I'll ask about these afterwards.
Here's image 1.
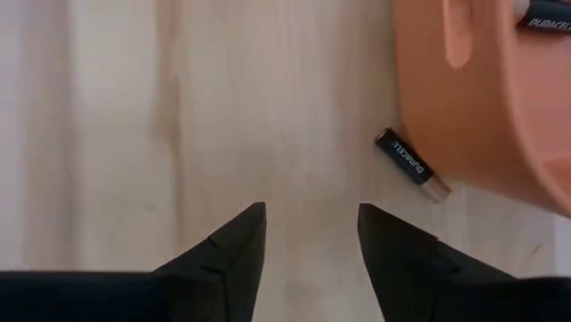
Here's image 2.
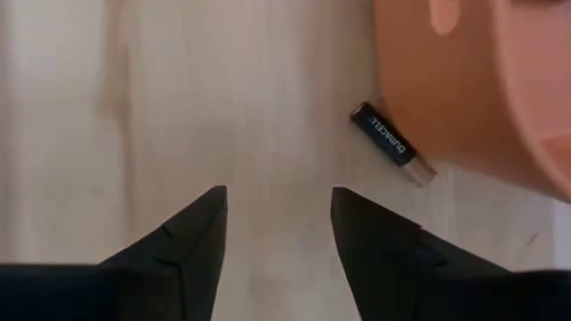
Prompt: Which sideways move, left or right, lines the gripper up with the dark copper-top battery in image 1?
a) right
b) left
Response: a

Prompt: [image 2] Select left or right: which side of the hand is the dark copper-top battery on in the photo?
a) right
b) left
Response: a

